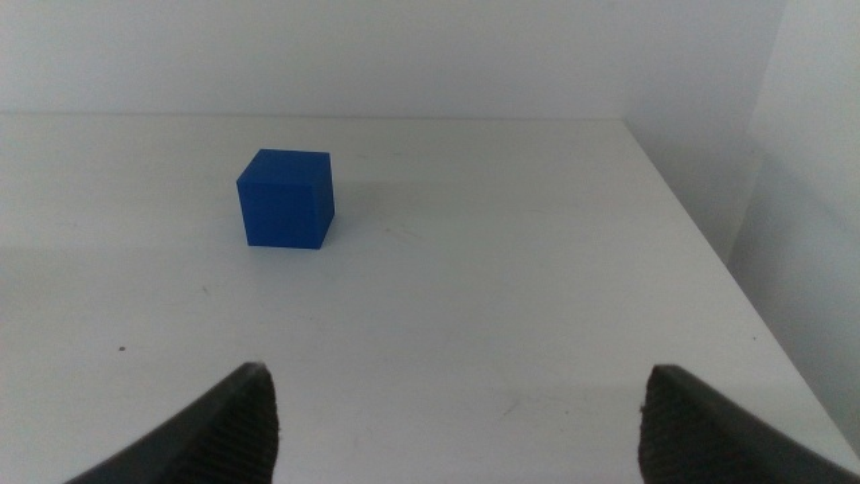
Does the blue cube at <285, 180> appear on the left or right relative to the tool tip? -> left
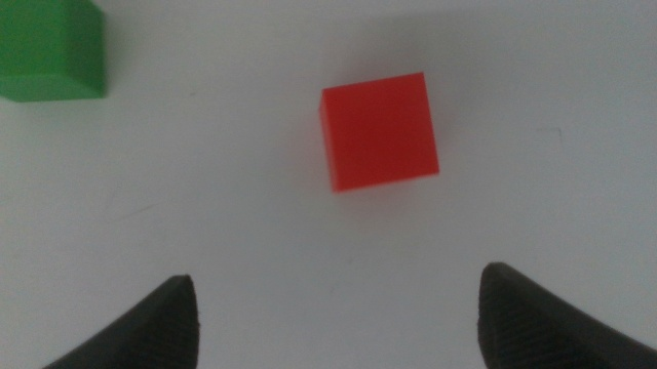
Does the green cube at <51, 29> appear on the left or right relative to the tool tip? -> left
